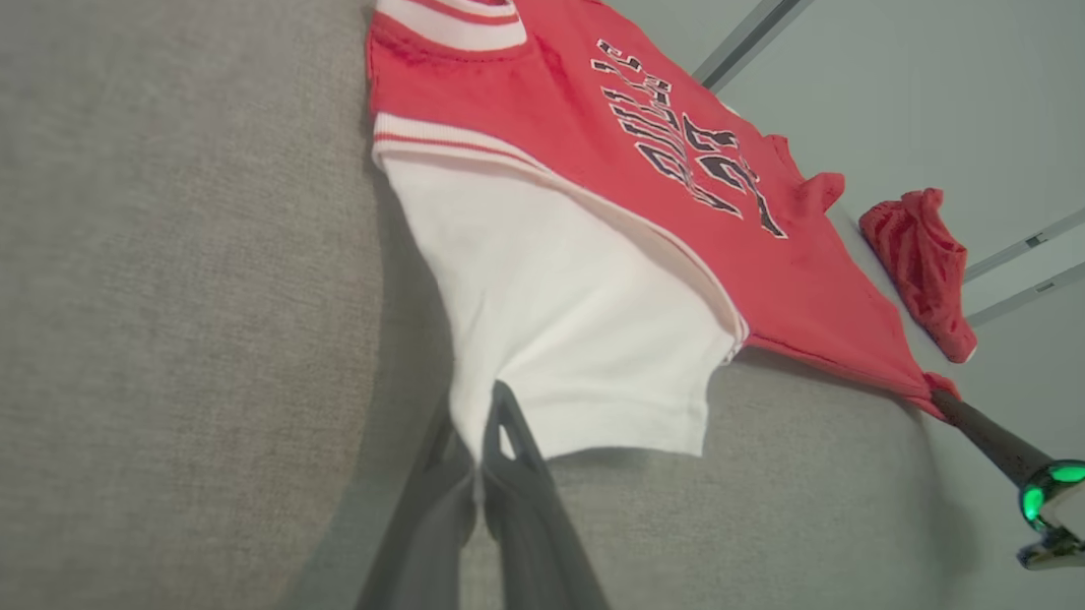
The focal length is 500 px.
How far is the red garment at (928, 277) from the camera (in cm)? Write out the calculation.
Real span ≈ 18.2 cm
Edges: (897, 201), (963, 361)
Span in pixels = sqrt((963 - 897)^2 + (361 - 201)^2) = 173 px
Distance = focal length * real span / span in pixels = 500 * 18.2 / 173 = 52.6 cm
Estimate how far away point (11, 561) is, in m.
0.089
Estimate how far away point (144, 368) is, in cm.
10.9
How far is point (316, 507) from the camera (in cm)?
12.0
